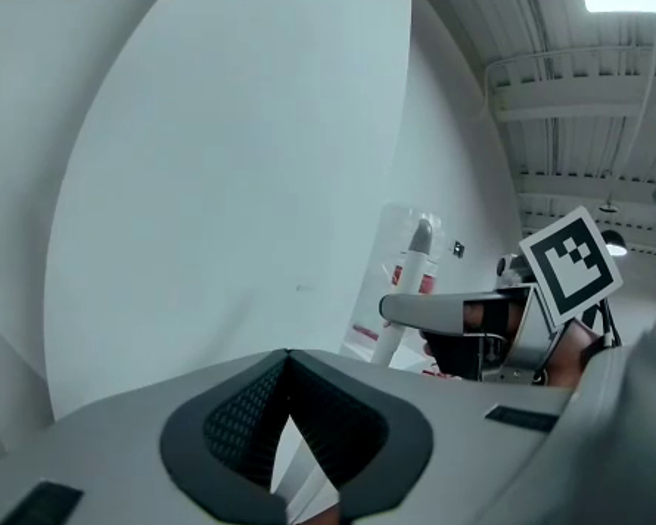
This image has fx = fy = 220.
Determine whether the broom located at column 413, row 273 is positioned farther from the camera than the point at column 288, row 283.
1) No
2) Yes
1
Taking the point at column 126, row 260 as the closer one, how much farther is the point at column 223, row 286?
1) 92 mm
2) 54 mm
1
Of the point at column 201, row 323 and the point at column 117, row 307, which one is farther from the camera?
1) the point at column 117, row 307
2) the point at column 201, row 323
2
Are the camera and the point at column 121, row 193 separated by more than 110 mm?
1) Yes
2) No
1
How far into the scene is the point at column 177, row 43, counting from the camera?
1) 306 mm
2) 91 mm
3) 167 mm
3
